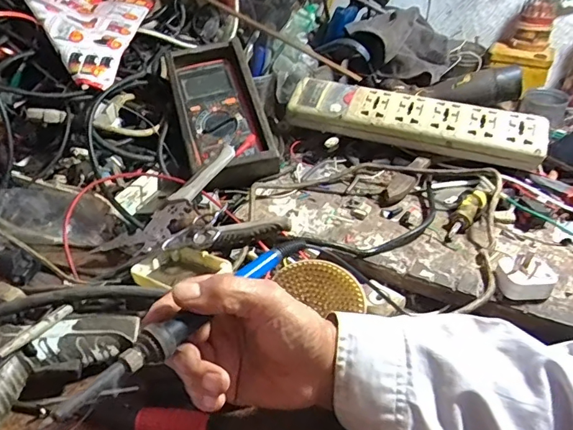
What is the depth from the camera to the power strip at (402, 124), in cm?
65.9
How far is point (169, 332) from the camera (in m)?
0.304
